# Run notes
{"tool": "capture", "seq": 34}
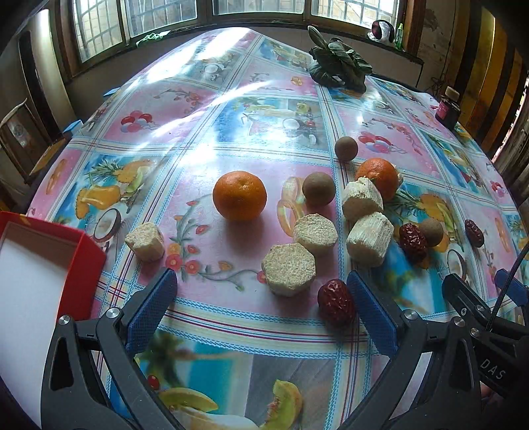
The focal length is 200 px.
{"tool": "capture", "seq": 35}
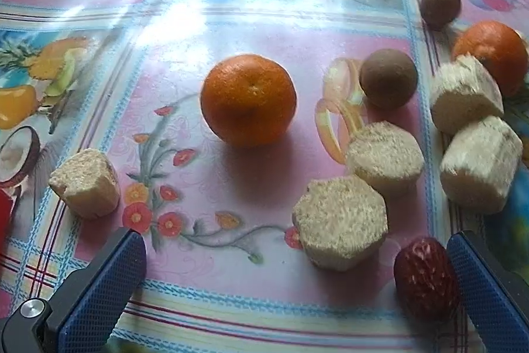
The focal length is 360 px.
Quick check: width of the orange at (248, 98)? 0.033 m
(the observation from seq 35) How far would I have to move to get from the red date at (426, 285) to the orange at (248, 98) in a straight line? 0.080 m
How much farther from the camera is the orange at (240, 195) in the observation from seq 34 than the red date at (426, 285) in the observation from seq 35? 0.022 m
